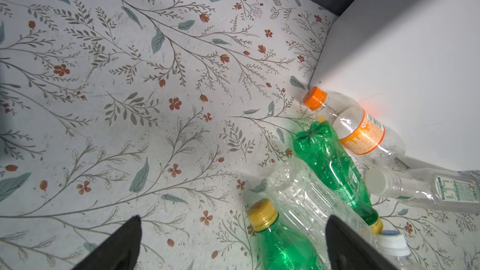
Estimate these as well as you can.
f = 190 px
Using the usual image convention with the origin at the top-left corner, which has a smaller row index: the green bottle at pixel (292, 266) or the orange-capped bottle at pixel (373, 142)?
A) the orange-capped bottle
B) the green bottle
A

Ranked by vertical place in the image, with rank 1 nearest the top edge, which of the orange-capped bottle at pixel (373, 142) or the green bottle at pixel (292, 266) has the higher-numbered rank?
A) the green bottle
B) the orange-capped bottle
A

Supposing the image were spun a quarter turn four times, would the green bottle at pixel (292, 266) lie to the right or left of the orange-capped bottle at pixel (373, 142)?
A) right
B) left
B

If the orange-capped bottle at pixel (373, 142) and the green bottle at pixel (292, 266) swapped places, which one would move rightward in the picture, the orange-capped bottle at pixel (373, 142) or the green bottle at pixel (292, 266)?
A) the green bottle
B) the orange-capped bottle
A

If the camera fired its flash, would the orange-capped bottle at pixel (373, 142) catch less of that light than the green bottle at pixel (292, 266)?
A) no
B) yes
B

